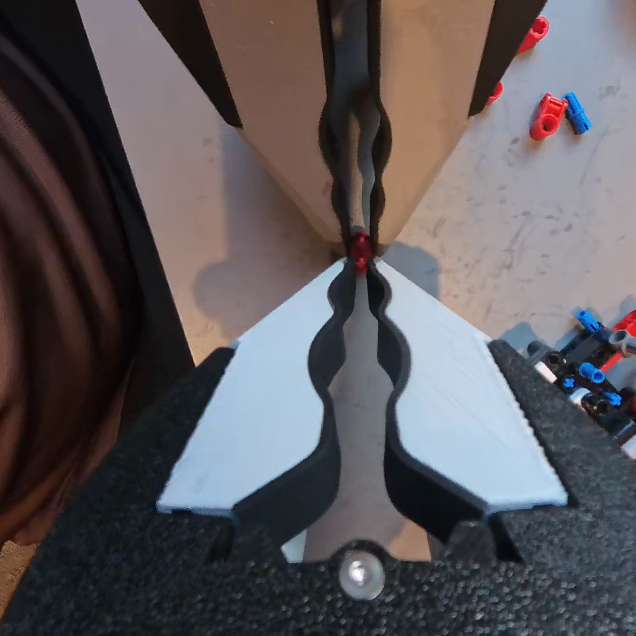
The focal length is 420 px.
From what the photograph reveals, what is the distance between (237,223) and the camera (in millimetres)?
166

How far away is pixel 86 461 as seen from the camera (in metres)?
0.28

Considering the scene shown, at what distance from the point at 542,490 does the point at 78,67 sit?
1.018ft

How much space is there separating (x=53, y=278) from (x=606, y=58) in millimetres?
249

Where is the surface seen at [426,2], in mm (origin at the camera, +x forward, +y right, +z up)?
(85, 24, 67)

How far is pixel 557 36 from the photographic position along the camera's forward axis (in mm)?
145

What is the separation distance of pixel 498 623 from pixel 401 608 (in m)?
0.01

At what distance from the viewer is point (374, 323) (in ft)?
0.56

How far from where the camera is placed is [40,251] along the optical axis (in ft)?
0.65

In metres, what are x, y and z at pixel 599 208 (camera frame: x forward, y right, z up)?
(0.156, 0.114, 0.044)

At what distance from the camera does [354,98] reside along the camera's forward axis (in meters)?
0.15

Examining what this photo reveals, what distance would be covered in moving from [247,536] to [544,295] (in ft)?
0.50

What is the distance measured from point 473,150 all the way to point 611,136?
0.181 ft

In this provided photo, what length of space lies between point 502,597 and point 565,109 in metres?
0.17

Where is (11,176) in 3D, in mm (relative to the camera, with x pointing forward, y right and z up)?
(192, -128, 61)

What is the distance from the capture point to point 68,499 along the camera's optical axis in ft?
0.94

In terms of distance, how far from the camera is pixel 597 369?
0.15m

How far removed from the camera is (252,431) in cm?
7.7
